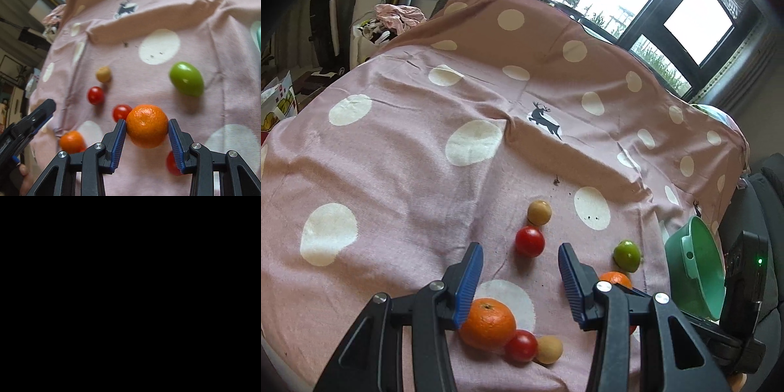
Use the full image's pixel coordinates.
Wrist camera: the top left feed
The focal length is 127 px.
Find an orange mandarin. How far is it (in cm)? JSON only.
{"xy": [147, 126], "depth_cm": 11.3}
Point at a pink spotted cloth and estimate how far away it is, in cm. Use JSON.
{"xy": [160, 16], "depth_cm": 19.5}
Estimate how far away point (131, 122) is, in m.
0.119
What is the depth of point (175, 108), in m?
0.151
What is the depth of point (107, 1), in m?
0.351
